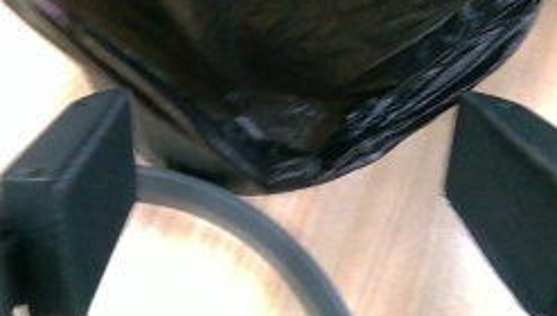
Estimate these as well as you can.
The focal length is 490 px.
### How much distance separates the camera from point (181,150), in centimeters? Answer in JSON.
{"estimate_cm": 23.1}

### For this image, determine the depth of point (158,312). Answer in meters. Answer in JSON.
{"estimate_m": 0.242}

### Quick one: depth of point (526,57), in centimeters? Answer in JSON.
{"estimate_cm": 33.6}

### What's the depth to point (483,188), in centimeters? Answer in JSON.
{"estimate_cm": 9.5}

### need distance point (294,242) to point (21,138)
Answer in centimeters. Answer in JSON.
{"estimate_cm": 16.4}

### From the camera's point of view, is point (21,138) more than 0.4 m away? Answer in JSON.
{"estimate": false}

